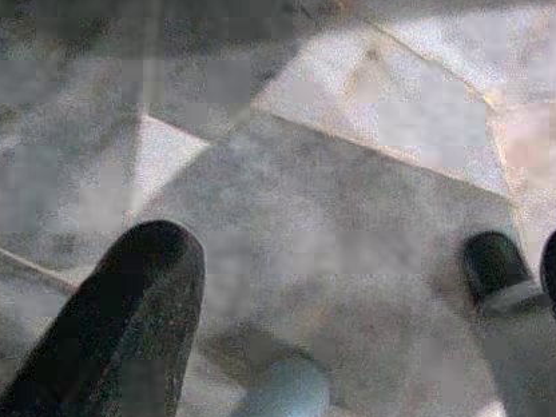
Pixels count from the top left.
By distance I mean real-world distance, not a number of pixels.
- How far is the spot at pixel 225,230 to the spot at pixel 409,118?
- Approx. 0.265 meters
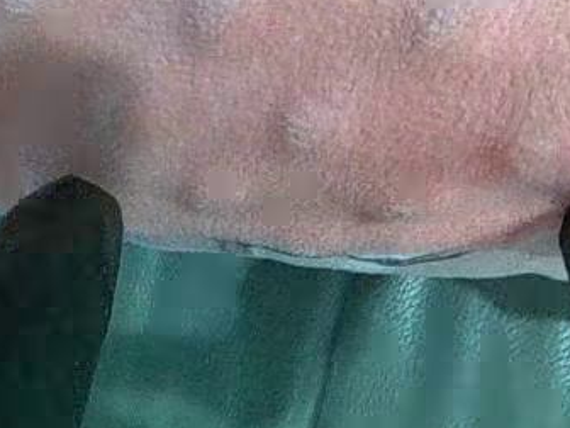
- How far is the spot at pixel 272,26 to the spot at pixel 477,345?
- Approx. 0.122 meters
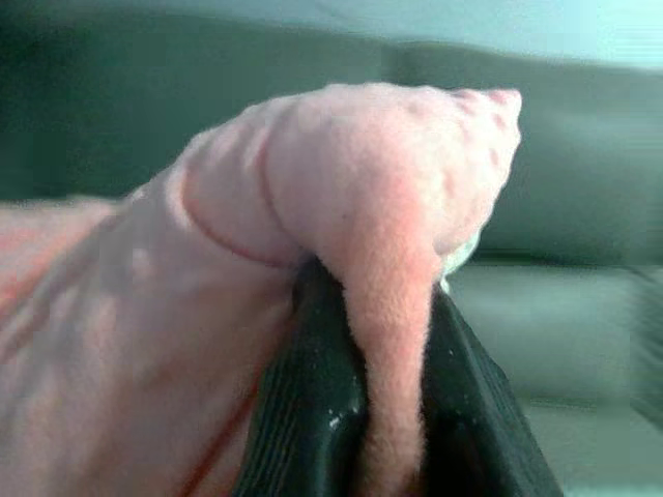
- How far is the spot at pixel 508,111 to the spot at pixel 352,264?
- Approx. 0.099 meters
